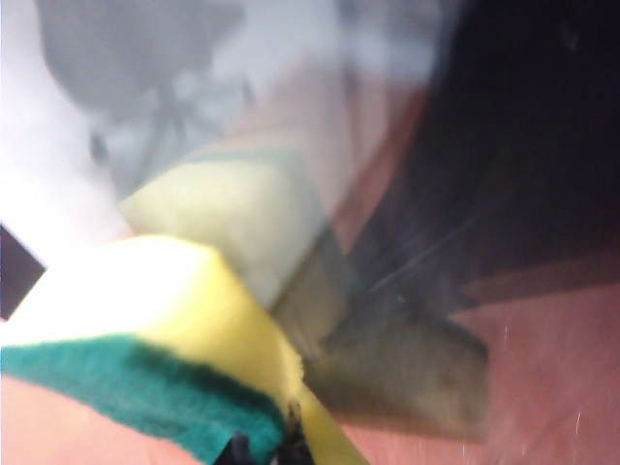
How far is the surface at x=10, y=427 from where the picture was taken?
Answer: Around 39.6 cm.
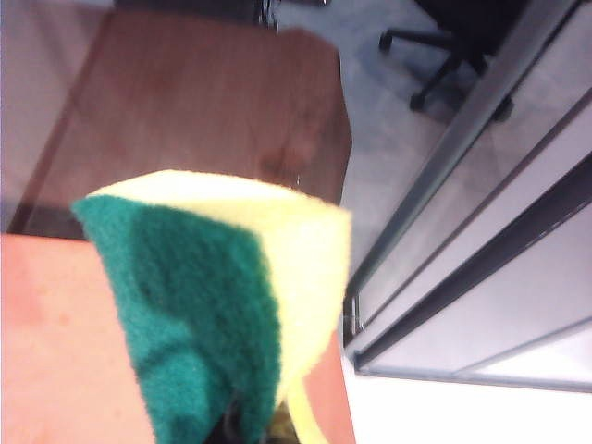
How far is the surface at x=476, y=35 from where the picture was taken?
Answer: Around 154.8 cm.
